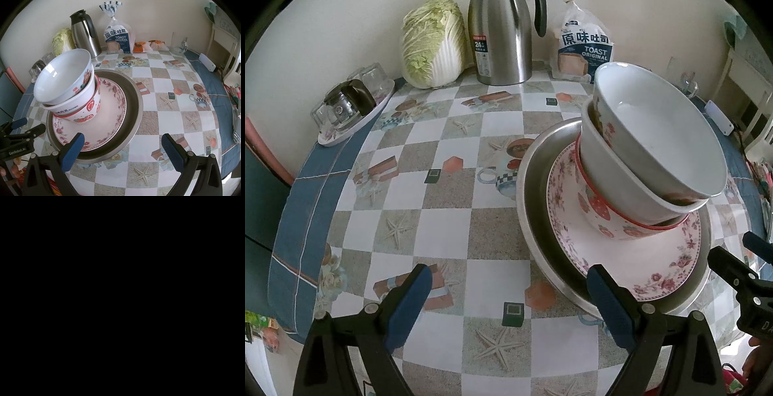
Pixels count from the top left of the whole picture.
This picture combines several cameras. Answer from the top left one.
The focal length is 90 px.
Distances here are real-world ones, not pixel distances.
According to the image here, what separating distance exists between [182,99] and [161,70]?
0.13 metres

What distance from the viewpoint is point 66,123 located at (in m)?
0.19

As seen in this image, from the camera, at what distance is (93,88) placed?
0.14 m

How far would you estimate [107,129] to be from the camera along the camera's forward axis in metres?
0.18

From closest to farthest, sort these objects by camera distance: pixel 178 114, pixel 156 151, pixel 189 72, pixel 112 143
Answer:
pixel 112 143 → pixel 156 151 → pixel 178 114 → pixel 189 72

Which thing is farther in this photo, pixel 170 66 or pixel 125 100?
pixel 170 66

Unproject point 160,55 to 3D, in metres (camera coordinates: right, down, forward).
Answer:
(0.183, -0.239, 0.360)

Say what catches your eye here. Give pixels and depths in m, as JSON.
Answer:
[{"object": "table", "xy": [166, 105], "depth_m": 0.228}, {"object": "strawberry bowl", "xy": [89, 111], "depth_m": 0.155}, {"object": "steel pan", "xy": [132, 96], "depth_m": 0.188}, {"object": "floral plate", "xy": [111, 114], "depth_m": 0.198}, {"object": "white bowl", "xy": [68, 105], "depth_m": 0.110}, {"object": "top bowl", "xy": [60, 80], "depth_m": 0.138}]

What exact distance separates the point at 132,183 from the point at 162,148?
0.329 feet

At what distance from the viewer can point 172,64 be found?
317 mm

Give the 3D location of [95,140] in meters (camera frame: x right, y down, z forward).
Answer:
(-0.051, 0.066, 0.162)

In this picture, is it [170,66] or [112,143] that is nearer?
[112,143]

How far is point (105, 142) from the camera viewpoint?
14.0 cm

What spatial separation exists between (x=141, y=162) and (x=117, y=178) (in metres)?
0.06

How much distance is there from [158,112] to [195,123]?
112 millimetres

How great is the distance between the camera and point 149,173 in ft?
0.48

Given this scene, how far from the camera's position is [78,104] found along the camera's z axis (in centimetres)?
12.4

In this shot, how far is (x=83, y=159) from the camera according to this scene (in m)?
0.12
